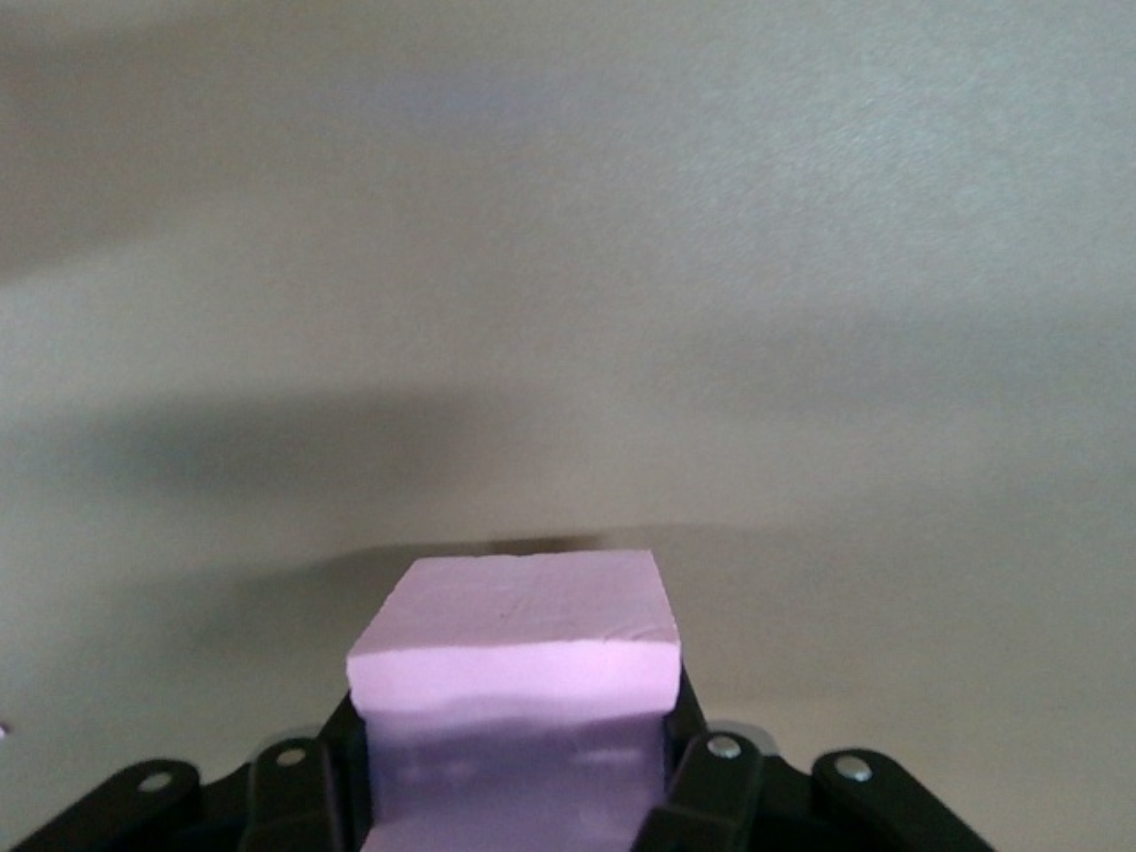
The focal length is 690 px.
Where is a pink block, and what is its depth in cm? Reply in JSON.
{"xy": [515, 678], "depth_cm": 12.3}
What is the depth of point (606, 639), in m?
0.122
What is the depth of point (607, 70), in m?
0.186
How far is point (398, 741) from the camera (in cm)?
12.5
